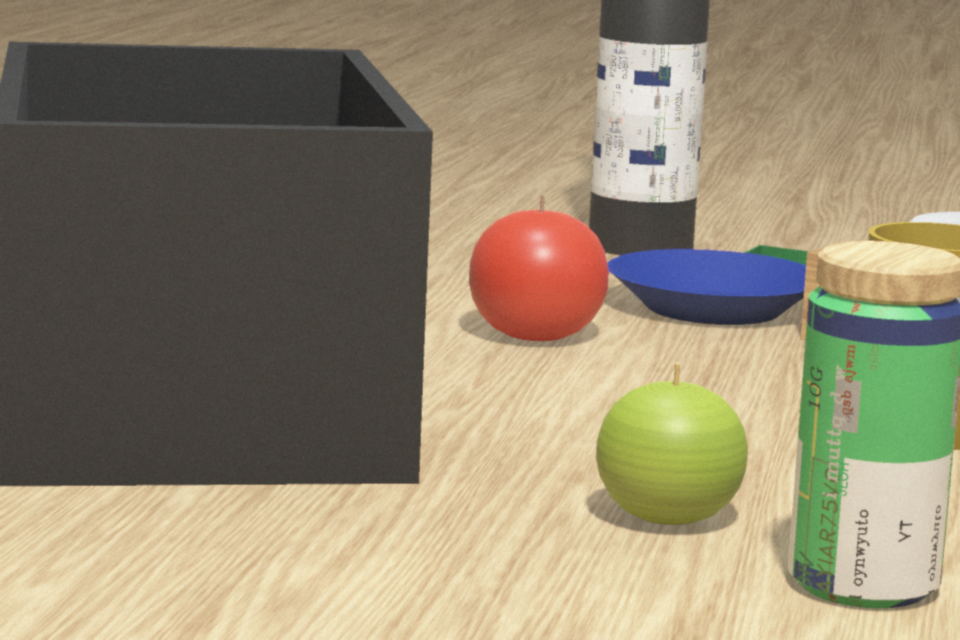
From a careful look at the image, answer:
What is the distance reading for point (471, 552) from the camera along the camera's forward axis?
1.061 metres

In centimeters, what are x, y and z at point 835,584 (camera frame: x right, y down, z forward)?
(14.8, 11.0, 100.9)

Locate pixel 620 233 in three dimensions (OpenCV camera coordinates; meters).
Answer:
(0.099, -0.061, 1.702)

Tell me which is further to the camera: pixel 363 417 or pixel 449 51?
pixel 449 51

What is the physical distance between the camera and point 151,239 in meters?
1.108

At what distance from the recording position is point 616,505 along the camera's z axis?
1.137 meters

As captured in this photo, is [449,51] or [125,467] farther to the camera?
[449,51]

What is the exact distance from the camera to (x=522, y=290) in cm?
140.6

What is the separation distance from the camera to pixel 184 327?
3.675 ft

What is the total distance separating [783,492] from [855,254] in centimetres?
19.9

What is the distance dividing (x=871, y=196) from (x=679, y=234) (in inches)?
13.13

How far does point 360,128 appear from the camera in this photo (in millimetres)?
1117

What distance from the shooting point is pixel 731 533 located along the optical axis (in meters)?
1.103

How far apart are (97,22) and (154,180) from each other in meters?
1.888

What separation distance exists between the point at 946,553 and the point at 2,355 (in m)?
0.438

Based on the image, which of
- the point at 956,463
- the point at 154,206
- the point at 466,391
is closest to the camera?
the point at 154,206

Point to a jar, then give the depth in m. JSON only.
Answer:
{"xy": [876, 424], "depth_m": 0.989}

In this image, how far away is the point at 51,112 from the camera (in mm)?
1375
